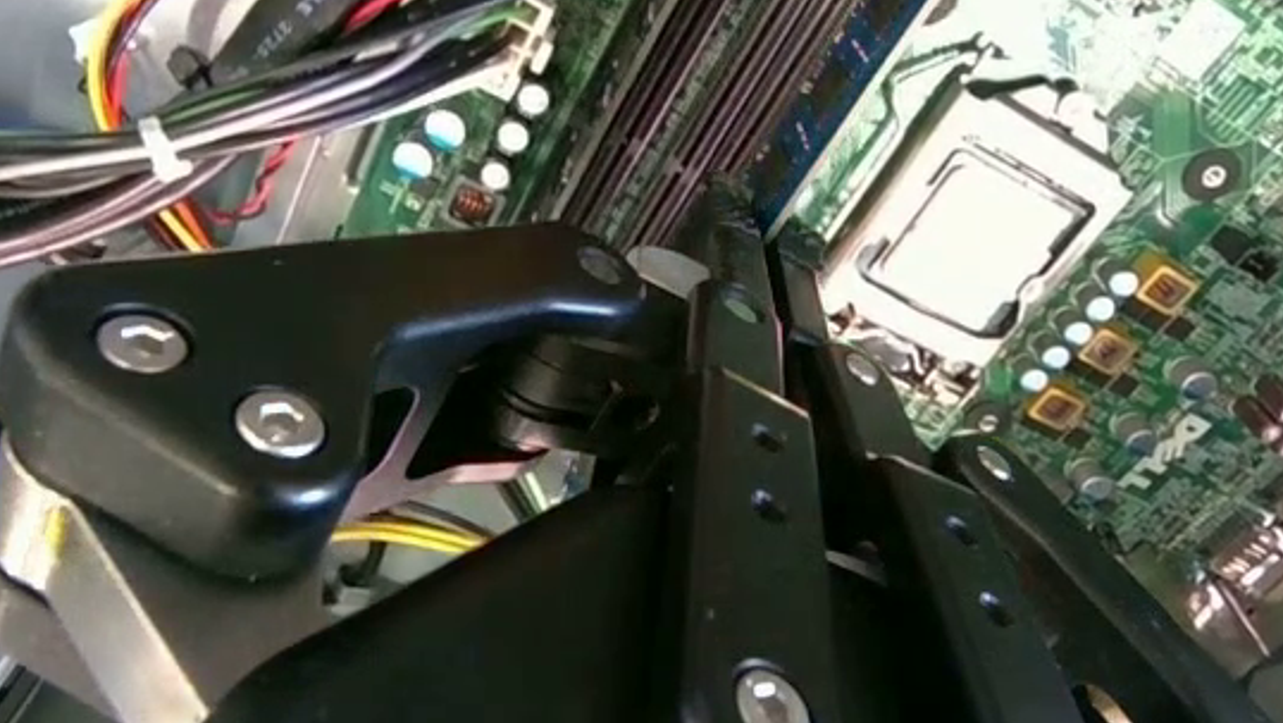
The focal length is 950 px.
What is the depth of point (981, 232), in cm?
19.7
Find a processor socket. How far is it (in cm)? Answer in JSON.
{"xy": [990, 201], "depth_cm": 19.4}
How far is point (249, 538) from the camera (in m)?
0.066
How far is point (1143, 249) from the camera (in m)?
0.203
